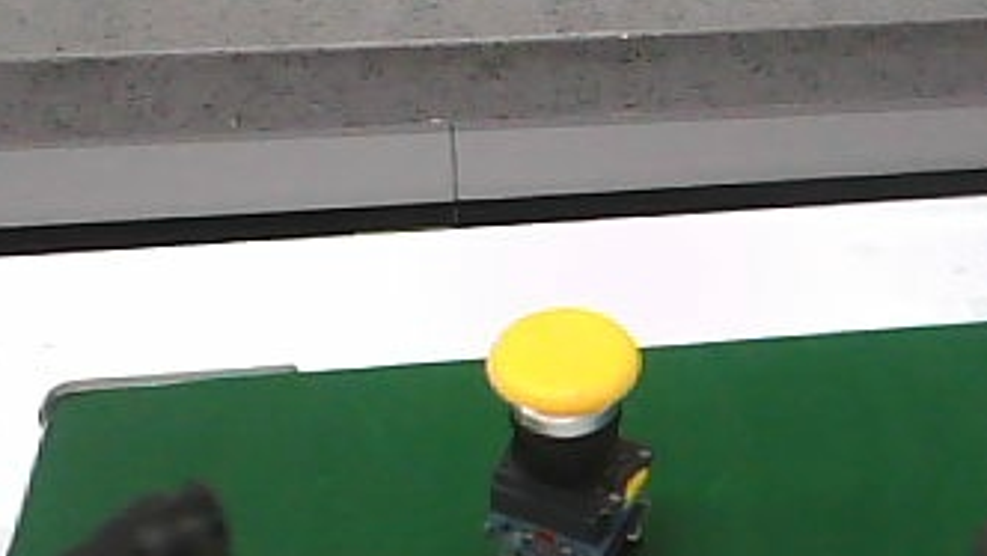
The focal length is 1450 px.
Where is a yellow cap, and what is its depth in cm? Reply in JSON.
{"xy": [560, 361], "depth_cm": 36.2}
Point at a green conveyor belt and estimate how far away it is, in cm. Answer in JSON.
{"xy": [830, 468], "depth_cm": 43.3}
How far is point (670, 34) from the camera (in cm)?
60.3
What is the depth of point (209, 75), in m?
0.593
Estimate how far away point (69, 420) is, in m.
0.450
